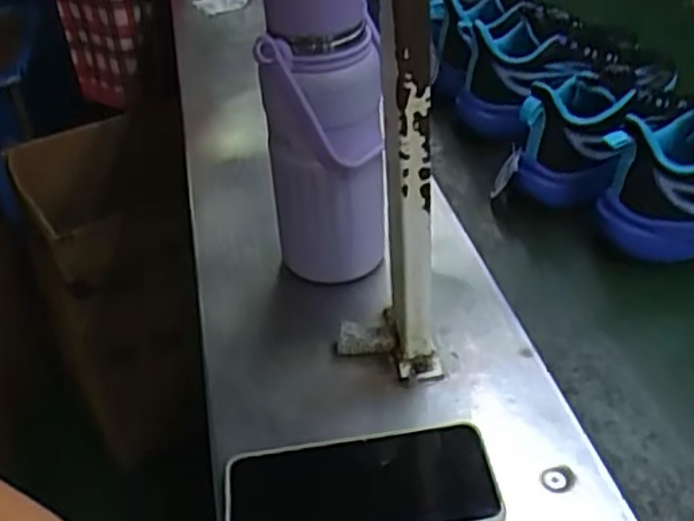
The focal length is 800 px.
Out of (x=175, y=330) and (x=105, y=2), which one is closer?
(x=175, y=330)

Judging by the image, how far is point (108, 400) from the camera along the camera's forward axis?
49.61 inches

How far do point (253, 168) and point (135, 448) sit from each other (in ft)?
2.25

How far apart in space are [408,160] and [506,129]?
15.22 inches

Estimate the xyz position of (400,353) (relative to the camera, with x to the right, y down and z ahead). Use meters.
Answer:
(0.039, 0.068, 0.592)

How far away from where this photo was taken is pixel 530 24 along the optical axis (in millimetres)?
909

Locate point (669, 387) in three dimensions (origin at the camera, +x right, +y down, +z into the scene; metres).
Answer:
(0.229, 0.090, 0.582)

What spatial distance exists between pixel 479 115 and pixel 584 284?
10.20 inches

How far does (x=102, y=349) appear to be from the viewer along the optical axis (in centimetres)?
123.3

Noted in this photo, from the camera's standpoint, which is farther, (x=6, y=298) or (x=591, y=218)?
(x=6, y=298)

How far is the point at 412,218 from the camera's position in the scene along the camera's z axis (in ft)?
1.68

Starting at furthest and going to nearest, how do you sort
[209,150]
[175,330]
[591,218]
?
1. [175,330]
2. [209,150]
3. [591,218]

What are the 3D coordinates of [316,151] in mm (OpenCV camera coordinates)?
(-22, -79, 577)

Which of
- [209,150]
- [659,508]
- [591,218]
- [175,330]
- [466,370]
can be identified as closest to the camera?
[659,508]

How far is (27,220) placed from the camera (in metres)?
1.25

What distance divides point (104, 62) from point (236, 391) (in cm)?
100.4

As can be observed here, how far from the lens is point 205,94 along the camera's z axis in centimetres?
95.5

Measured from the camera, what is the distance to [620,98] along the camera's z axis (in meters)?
0.73

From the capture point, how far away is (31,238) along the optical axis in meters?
1.23

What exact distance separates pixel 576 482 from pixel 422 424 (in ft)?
0.33

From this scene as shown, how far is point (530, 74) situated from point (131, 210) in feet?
1.83

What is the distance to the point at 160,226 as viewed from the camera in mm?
1078

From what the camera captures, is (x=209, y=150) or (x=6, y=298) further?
(x=6, y=298)
